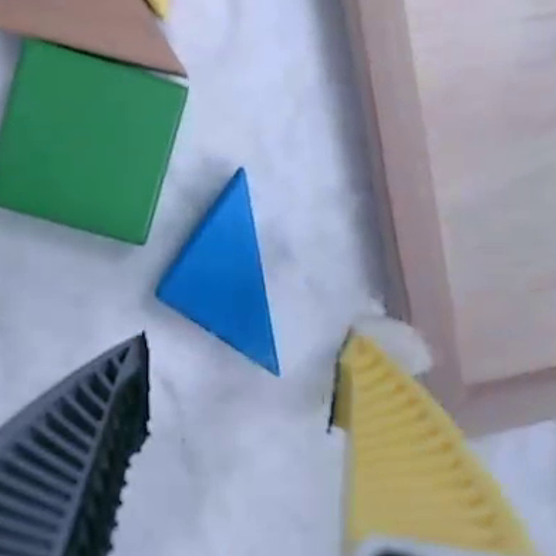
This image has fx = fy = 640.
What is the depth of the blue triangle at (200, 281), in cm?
14.1
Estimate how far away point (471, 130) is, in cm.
14.5
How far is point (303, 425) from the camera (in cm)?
15.6
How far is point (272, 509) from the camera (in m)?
0.16
